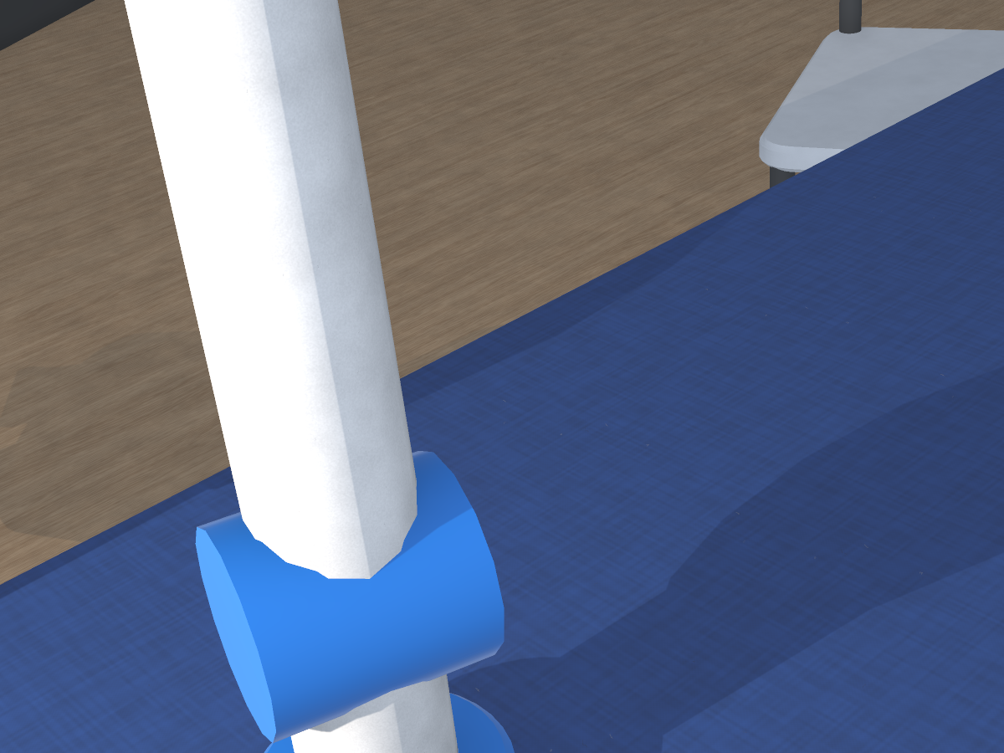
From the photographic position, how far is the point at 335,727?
0.618 meters

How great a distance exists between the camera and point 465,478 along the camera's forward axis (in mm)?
923

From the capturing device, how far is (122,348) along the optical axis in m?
2.477

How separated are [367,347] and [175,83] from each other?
4.45 inches

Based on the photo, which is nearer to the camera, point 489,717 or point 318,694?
point 318,694

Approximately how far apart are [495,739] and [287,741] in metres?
0.092

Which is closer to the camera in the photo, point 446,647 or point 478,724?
point 446,647

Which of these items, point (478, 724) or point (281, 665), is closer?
point (281, 665)

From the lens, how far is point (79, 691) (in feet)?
2.595

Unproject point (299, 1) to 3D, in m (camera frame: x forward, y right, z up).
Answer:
(0.492, -0.063, 0.117)

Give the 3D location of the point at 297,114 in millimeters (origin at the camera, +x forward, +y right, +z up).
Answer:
(504, -65, 84)

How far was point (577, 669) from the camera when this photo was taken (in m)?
0.768

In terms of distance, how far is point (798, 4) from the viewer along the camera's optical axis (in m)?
3.636

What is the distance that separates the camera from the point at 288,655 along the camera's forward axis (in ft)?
1.880

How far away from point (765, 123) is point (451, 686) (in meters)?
2.405

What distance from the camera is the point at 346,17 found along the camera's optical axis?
3.896m

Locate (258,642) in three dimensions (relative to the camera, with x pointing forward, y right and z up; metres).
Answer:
(0.568, -0.088, -0.095)

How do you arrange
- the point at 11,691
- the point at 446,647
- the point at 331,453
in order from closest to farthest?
the point at 331,453
the point at 446,647
the point at 11,691

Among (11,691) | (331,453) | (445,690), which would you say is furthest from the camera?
(11,691)

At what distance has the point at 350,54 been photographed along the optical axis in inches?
143.36

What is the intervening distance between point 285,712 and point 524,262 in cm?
204.8

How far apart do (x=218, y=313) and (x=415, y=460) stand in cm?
11.9

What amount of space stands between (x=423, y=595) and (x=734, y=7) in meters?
3.260
